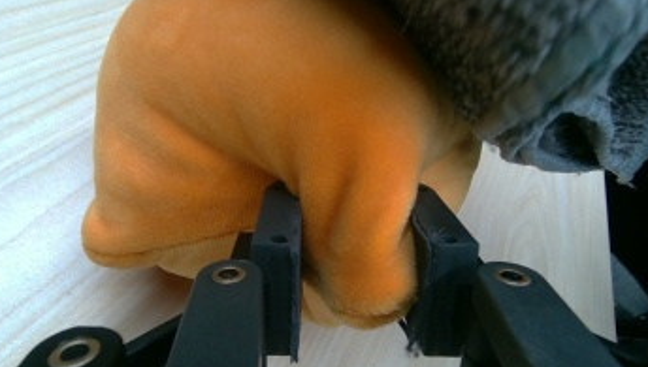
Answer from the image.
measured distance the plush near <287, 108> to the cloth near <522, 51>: 44mm
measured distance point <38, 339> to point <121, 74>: 91mm
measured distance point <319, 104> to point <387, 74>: 14mm
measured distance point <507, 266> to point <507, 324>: 17mm
